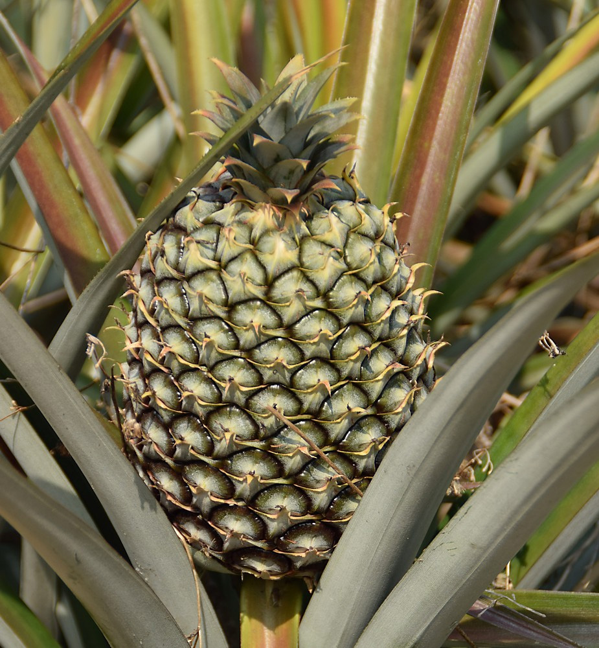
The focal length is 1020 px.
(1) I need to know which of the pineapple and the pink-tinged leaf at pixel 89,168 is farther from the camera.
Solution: The pink-tinged leaf, it's more distant.
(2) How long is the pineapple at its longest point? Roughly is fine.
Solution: Roughly 23 cm.
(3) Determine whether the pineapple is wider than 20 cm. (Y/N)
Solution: N
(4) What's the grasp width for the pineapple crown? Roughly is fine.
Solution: Something like 7 cm.
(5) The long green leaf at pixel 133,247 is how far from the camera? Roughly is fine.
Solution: The long green leaf at pixel 133,247 sits about 45 cm away.
